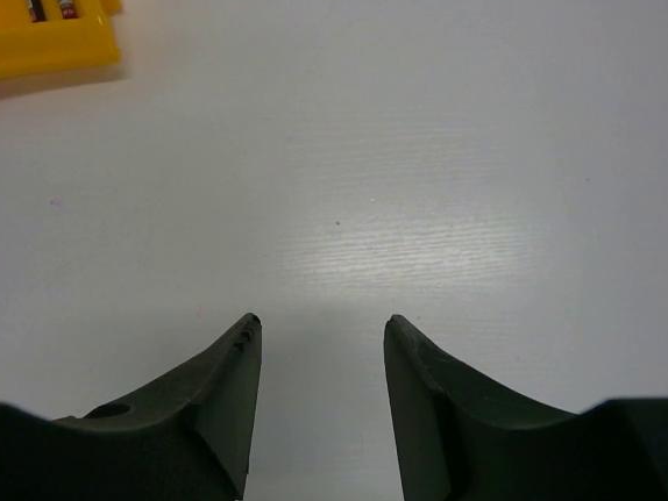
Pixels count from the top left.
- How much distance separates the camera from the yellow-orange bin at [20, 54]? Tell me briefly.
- Estimated at 0.288 metres.
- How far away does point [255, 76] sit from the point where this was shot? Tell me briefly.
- Approximately 0.324 metres.
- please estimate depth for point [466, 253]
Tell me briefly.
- 0.314 metres from the camera.
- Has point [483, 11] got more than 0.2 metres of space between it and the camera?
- Yes.
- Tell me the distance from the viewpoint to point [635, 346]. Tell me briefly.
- Estimated at 0.309 metres.
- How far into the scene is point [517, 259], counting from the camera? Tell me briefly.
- Approximately 0.314 metres.
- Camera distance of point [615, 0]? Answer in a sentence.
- The depth is 0.339 metres.
